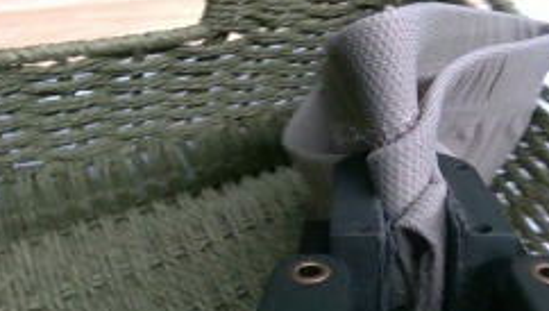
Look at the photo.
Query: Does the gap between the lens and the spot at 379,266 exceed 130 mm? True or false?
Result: False.
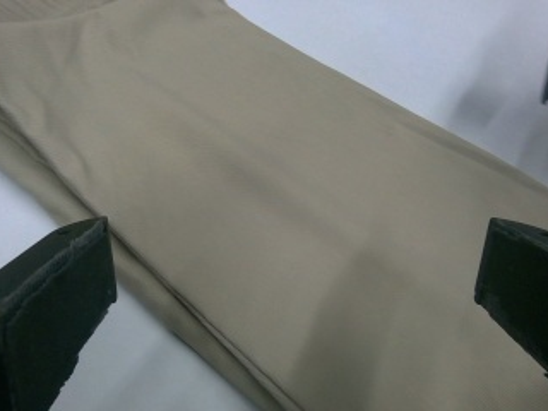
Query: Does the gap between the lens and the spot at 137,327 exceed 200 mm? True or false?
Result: False.
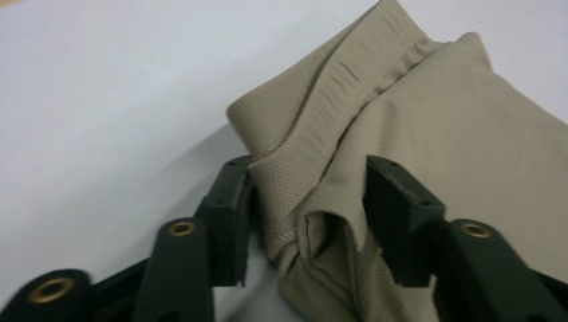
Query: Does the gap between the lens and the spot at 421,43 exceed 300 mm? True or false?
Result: False.
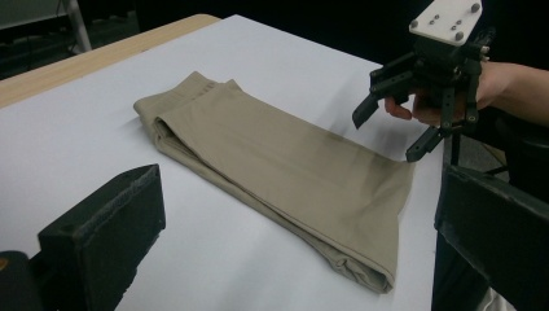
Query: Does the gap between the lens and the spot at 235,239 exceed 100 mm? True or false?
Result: True.
